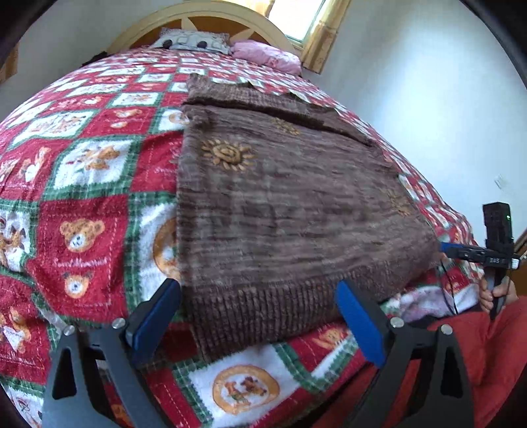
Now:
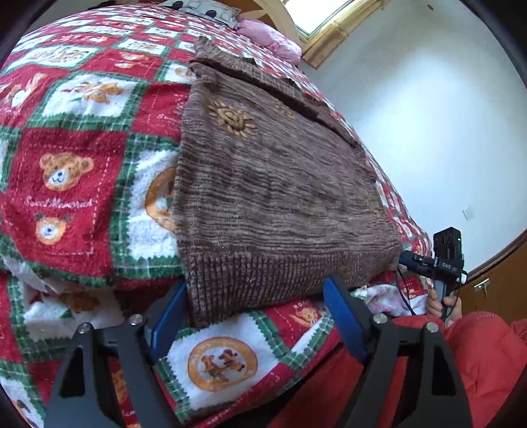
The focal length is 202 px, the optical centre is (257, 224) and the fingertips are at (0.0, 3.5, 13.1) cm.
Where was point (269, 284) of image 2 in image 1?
[284, 315]
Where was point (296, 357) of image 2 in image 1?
[316, 381]
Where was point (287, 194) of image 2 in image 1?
[295, 218]
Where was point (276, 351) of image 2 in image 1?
[296, 376]
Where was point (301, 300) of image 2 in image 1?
[326, 324]
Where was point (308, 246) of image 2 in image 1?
[323, 268]
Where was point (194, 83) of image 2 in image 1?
[186, 127]
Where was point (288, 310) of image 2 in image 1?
[310, 334]
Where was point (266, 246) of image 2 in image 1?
[274, 278]
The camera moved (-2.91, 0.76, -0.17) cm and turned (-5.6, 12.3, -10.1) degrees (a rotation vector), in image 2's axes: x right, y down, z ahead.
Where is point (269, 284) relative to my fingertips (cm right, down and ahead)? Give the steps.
In image 1: (284, 315)
Lens distortion: small
Without the rotation = (284, 315) rotated by (5.6, -12.3, 10.1) degrees = (226, 292)
Disparity in x = 226 - 269 = -43 px
Pixels from centre = 226 - 257 = -31 px
Depth = (focal length * move right - pixels from centre * move ahead) / disparity = (202 * (-2.91) - (-31) * (-0.17)) / (-43) = (-587.82 - 5.27) / (-43) = -593.09 / (-43) = 13.8 cm
Right of the camera = (x - centre x) * depth / focal length = (269 - 257) * 13.8 / 202 = 0.8 cm
Down from the camera = (y - centre y) * depth / focal length = (284 - 224) * 13.8 / 202 = 4.1 cm
From the fingertips = (right, down, depth) - fingertips = (0.8, 4.1, 13.8) - (0.0, 3.5, 13.1) = (0.8, 0.6, 0.7) cm
If I closed now, would that point be between the fingertips? maybe
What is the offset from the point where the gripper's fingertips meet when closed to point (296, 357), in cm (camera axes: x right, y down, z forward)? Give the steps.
In image 1: (316, 381)
Lens distortion: noticeable, but triangulation still works here
Without the rotation = (316, 381) rotated by (5.6, -12.3, 10.1) degrees = (245, 352)
Disparity in x = 245 - 296 = -51 px
Pixels from centre = 245 - 257 = -12 px
Depth = (focal length * move right - pixels from centre * move ahead) / disparity = (202 * (-2.91) - (-12) * (-0.17)) / (-51) = (-587.82 - 2.04) / (-51) = -589.86 / (-51) = 11.6 cm
Right of the camera ≈ 2.7 cm
Down from the camera ≈ 9.2 cm
From the fingertips = (right, down, depth) - fingertips = (2.7, 9.2, 11.6) - (0.0, 3.5, 13.1) = (2.7, 5.7, -1.5) cm
If I closed now, would that point be between the fingertips? no
